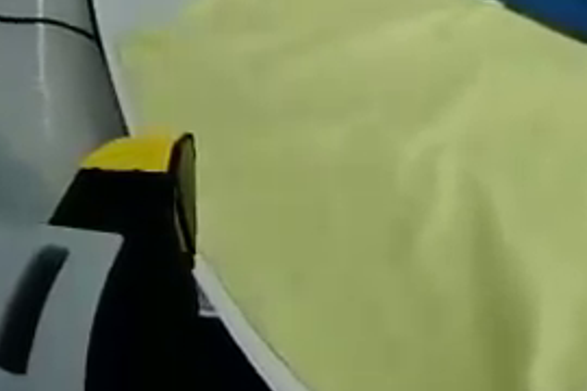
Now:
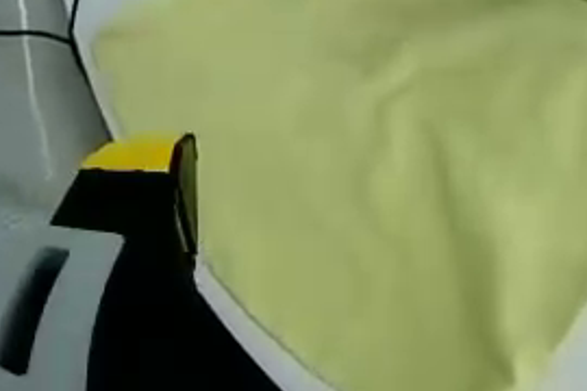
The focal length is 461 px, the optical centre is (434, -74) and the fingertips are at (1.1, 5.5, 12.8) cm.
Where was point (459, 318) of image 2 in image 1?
[488, 371]
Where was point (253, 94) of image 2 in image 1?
[288, 125]
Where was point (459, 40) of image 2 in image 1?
[505, 96]
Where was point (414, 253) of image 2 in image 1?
[444, 303]
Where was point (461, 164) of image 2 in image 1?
[500, 220]
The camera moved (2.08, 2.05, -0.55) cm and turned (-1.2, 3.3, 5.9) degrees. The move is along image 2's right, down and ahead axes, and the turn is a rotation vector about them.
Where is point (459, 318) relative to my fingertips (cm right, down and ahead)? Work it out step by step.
Same point in image 1: (488, 371)
Lens distortion: too large to triangulate
Depth by eye ≈ 12.6 cm
Right of the camera ≈ 0.9 cm
Down from the camera ≈ 14.7 cm
Offset = (right, down, depth) - fingertips = (0.9, 14.7, 12.6) - (1.1, 5.5, 12.8) = (-0.2, 9.2, -0.2) cm
Is that point where the fingertips would close? no
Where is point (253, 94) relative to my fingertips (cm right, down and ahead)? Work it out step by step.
Same point in image 1: (288, 125)
Lens distortion: too large to triangulate
Depth by eye ≈ 23.2 cm
Right of the camera ≈ -10.2 cm
Down from the camera ≈ 9.4 cm
Offset = (right, down, depth) - fingertips = (-10.2, 9.4, 23.2) - (1.1, 5.5, 12.8) = (-11.3, 3.9, 10.4) cm
Is that point where the fingertips would close? no
